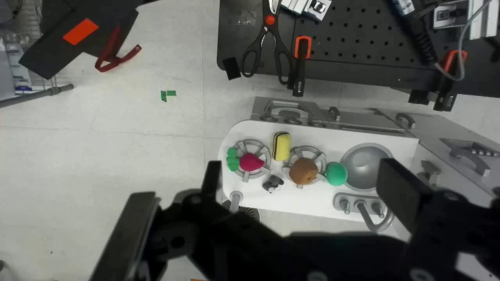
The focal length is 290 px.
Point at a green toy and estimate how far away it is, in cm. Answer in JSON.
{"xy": [233, 160], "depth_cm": 87.3}
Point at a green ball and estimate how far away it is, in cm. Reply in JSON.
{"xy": [336, 174], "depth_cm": 85.0}
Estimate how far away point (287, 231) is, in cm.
157.5
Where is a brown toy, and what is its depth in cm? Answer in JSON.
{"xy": [304, 171], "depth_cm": 81.6}
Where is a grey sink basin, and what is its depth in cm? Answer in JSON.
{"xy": [360, 160], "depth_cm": 90.6}
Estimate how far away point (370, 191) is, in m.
0.920
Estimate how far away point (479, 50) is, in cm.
48.7
